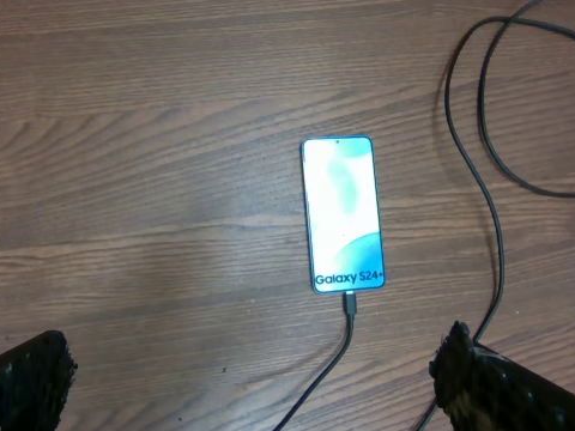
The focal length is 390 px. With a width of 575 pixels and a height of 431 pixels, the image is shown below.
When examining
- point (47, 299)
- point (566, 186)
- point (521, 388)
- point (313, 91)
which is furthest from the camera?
point (566, 186)

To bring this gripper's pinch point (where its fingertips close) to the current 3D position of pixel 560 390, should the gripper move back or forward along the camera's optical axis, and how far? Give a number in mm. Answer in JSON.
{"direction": "back", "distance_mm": 24}

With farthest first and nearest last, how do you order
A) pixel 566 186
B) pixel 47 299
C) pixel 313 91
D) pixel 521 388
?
pixel 566 186, pixel 313 91, pixel 47 299, pixel 521 388

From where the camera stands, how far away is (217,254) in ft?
1.259

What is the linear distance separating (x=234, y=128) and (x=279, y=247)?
13.0 centimetres

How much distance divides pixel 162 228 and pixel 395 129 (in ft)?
0.877

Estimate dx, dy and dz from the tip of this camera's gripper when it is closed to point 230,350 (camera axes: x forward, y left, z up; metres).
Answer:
(0.284, 0.049, -0.099)

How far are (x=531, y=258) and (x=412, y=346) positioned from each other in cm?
16.9

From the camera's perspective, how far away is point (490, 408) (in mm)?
83

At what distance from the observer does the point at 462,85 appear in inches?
17.67

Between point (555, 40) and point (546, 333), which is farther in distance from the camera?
point (555, 40)

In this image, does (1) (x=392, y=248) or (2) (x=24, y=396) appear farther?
(1) (x=392, y=248)

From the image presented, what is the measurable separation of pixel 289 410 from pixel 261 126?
0.287 metres

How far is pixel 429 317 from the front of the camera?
419mm

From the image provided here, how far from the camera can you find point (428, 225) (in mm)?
427

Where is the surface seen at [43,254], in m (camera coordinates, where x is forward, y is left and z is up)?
(0.354, 0.233, -0.037)

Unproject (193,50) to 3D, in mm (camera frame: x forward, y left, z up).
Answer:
(396, 98, 170)

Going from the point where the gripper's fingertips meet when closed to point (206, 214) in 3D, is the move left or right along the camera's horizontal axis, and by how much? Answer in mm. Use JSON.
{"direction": "left", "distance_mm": 74}

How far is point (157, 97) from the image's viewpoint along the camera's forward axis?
386 millimetres

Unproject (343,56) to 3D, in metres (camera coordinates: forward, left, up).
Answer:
(0.426, -0.059, 0.172)

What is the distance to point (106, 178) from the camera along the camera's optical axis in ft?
1.213

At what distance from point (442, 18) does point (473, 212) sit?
8.75 inches

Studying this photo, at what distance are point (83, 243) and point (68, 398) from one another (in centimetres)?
14.5

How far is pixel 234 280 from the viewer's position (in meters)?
0.385

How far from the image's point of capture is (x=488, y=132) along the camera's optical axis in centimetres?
44.9

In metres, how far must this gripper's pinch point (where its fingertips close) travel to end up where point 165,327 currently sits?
0.305

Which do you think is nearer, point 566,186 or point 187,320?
point 187,320
